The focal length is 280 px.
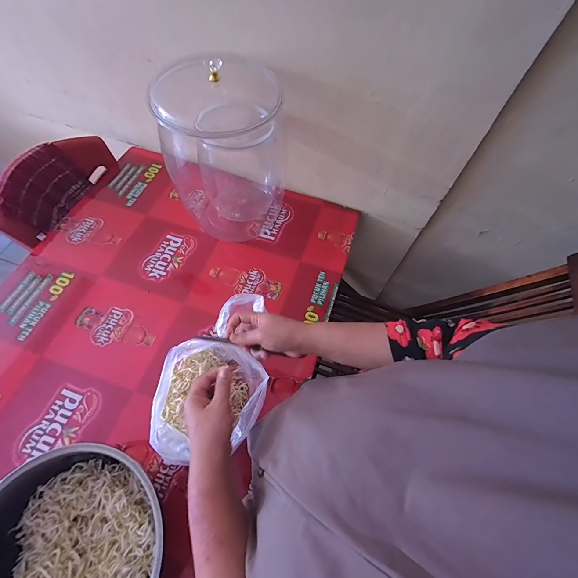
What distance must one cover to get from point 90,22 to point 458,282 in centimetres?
127.9

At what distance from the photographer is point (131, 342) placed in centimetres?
64.7

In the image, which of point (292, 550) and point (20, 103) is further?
point (20, 103)

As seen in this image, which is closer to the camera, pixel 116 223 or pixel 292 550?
pixel 292 550

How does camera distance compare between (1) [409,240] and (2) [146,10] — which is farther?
(1) [409,240]

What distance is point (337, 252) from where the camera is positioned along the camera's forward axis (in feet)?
2.581

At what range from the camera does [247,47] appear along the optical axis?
23.31 inches

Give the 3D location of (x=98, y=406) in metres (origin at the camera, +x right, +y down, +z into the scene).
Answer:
(-0.403, 0.247, 0.587)

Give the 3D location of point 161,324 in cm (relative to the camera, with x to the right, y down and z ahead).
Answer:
(-30.8, 8.5, 67.2)

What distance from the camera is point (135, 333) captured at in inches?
25.92

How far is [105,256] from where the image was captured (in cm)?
74.8

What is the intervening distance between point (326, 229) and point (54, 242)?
754mm

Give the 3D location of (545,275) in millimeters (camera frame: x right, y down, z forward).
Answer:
(651, -34, 706)

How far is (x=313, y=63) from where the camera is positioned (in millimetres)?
581

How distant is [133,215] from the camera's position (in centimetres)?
81.4

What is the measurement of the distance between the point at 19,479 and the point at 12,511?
0.095m

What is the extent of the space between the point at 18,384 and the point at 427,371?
0.800 m

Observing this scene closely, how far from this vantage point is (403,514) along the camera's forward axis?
178mm

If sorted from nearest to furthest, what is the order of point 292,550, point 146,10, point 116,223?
point 292,550 → point 146,10 → point 116,223

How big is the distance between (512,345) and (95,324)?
2.552ft

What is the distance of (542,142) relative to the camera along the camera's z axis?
0.550 metres

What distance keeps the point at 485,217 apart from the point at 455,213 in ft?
0.240

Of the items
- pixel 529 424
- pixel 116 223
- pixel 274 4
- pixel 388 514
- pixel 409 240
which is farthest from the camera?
pixel 409 240
